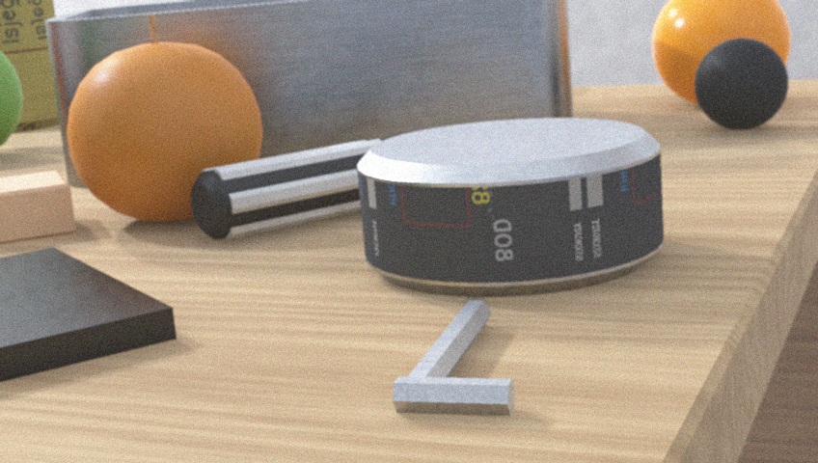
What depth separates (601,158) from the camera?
1.058 ft

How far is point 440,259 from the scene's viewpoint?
0.325 m

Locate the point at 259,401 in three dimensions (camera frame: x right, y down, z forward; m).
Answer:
(-0.031, 0.036, 0.264)

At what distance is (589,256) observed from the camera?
32.3 centimetres

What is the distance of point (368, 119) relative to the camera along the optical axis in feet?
1.778

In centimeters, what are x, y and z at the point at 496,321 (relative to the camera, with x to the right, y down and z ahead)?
(2.1, 2.2, 30.6)

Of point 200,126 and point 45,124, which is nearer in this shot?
point 200,126

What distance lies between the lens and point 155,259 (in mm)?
398

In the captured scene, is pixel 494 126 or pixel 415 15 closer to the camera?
pixel 494 126

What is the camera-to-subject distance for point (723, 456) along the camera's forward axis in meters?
0.266

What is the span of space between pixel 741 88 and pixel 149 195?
10.00 inches

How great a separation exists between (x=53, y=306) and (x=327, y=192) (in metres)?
0.126

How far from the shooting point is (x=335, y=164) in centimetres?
42.9

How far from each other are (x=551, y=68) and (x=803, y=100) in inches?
5.96

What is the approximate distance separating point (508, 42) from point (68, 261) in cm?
24.2

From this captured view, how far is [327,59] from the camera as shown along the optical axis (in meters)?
0.534

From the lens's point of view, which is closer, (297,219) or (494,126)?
(494,126)
